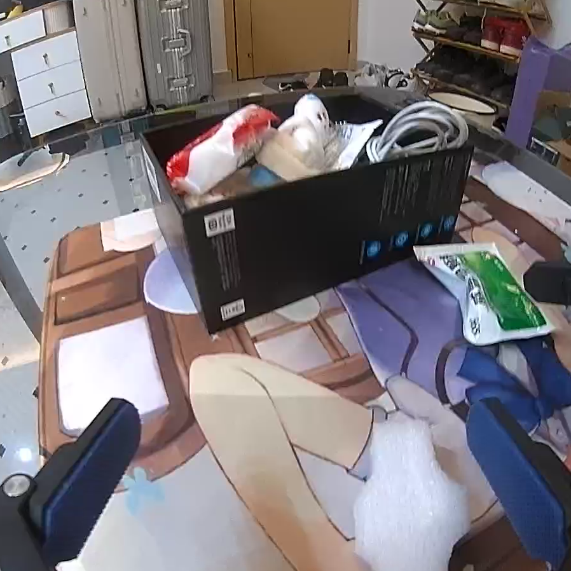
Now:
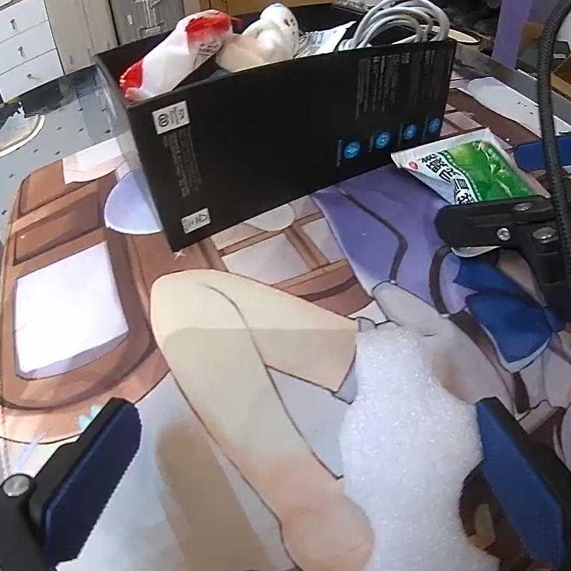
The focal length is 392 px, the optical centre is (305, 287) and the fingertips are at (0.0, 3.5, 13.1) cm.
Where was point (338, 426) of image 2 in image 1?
[353, 498]
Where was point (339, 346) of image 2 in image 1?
[355, 429]
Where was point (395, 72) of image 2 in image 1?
[417, 179]
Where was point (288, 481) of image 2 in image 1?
[307, 541]
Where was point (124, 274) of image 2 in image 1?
[164, 350]
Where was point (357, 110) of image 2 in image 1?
[381, 215]
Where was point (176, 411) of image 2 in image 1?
[212, 479]
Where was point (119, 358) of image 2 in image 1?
[161, 428]
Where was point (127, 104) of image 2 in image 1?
[176, 197]
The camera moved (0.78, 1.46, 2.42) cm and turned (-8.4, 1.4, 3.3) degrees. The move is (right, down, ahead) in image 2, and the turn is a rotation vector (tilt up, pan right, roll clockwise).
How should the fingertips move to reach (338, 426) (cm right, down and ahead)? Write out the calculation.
Same point in image 1: (353, 498)
Lens distortion: too large to triangulate
Depth by eye ≈ 12.3 cm
Right of the camera ≈ 1.1 cm
Down from the camera ≈ 4.6 cm
From the fingertips = (right, down, depth) − fingertips = (1.1, 4.6, 12.3) − (0.0, 3.5, 13.1) = (1.1, 1.1, -0.8) cm
Between the fingers? yes
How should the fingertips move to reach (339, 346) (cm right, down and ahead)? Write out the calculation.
Same point in image 1: (355, 429)
Lens distortion: too large to triangulate
Depth by eye ≈ 14.2 cm
Right of the camera = (x − centre x) × depth ÷ focal length = (339 − 305) × 14.2 ÷ 392 = 1.2 cm
Down from the camera = (y − centre y) × depth ÷ focal length = (346 − 287) × 14.2 ÷ 392 = 2.1 cm
From the fingertips = (right, down, depth) − fingertips = (1.2, 2.1, 14.2) − (0.0, 3.5, 13.1) = (1.2, -1.4, 1.1) cm
Between the fingers? maybe
